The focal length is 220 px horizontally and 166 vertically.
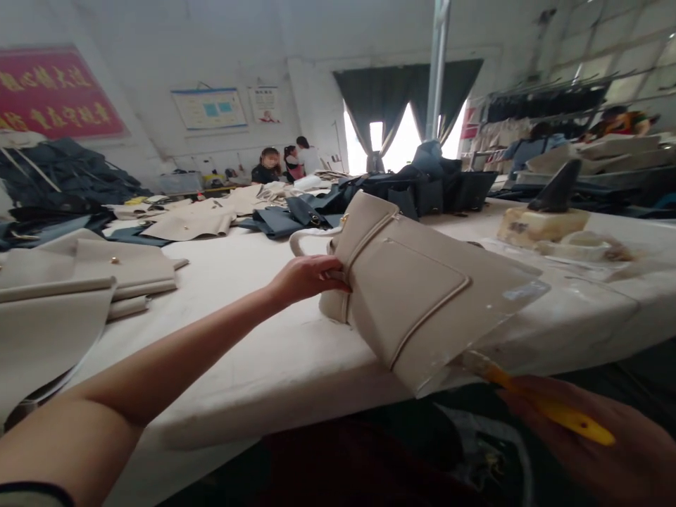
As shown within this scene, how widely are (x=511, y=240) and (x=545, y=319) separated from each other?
0.346m

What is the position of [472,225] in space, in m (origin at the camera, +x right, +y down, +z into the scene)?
(0.468, -0.131, 0.830)

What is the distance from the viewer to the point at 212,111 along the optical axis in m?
5.004

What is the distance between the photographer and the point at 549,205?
55.1 centimetres

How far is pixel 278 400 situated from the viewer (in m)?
0.277

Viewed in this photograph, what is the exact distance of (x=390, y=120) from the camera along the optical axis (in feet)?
21.376

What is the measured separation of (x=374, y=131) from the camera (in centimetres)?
677.0

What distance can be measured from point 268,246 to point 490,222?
2.588 ft

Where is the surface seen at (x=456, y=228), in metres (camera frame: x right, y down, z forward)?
(0.409, -0.117, 0.821)

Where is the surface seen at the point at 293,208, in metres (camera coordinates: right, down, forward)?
(-0.184, -0.242, 0.904)

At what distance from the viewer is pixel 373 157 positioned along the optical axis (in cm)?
694.0

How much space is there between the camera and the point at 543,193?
560 mm

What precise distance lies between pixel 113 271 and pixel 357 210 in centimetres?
67.6

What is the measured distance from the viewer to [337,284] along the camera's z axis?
30.9cm

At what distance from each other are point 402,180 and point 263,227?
1.972 feet

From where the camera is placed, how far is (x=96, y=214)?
0.756 m
